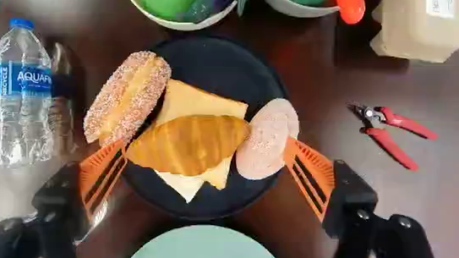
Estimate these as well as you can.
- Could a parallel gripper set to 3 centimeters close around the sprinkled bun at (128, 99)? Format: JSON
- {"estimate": false}
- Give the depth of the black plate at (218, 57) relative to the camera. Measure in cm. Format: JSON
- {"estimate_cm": 29.4}
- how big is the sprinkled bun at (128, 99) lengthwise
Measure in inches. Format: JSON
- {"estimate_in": 5.0}
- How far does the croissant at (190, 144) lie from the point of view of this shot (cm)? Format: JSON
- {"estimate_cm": 21.0}
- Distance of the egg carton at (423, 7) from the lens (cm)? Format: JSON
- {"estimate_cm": 23.6}
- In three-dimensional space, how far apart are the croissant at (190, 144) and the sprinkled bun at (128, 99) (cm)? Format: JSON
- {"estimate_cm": 9.0}
